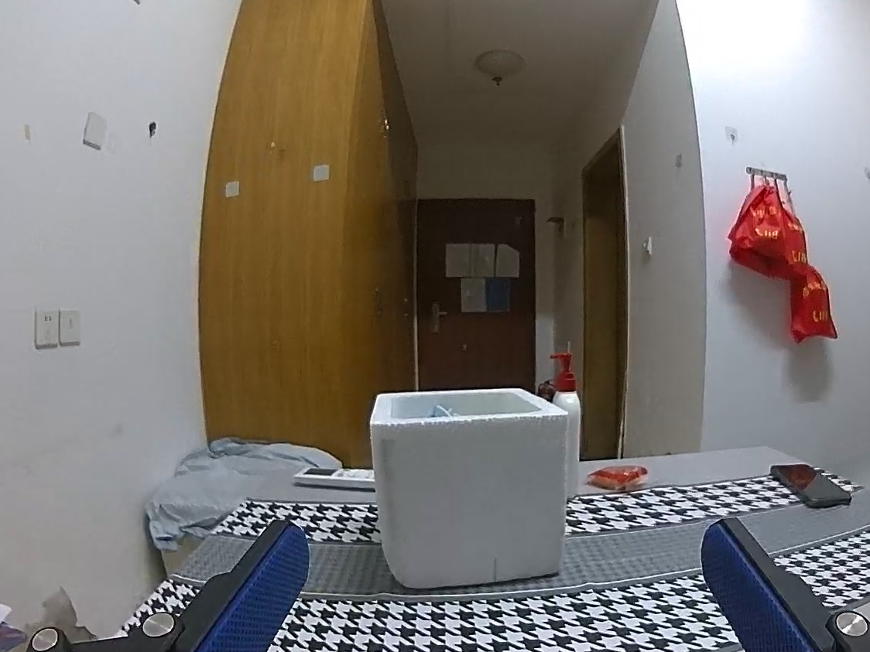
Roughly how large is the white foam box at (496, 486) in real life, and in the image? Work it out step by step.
Actual span ≈ 16.9 cm
Edges: (376, 491), (564, 484)
Apparent span = √((564 − 376)² + (491 − 484)²) = 188 px
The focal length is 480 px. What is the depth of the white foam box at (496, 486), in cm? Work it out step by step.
Distance from the camera = focal length × actual span / apparent span = 480 × 16.9 / 188 = 43.1 cm
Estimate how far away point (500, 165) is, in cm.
401.4
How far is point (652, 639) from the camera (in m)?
0.329
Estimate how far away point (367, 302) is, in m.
2.032
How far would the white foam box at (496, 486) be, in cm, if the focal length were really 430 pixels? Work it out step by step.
Distance from the camera = focal length × actual span / apparent span = 430 × 16.9 / 188 = 38.7 cm
